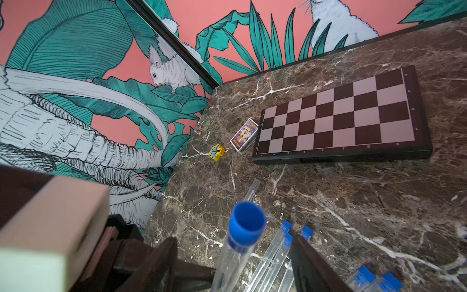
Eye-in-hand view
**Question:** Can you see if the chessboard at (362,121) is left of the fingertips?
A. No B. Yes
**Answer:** A

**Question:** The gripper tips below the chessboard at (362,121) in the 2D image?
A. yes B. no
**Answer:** A

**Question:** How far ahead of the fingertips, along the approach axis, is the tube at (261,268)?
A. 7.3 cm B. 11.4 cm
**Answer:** B

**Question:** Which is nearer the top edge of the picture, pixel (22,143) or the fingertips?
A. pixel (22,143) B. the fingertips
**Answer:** A

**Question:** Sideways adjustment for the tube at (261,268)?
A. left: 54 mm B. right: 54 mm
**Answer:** B

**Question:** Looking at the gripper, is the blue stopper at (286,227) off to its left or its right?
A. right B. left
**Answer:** A

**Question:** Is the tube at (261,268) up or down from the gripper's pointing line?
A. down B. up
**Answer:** A

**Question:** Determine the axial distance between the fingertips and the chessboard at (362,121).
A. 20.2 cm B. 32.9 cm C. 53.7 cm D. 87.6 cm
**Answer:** A

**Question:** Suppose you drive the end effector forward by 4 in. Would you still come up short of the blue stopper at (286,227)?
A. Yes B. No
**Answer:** A

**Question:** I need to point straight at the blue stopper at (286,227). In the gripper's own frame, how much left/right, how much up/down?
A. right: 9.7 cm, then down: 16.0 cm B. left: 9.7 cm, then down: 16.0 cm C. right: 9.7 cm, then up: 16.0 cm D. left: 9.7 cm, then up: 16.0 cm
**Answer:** A

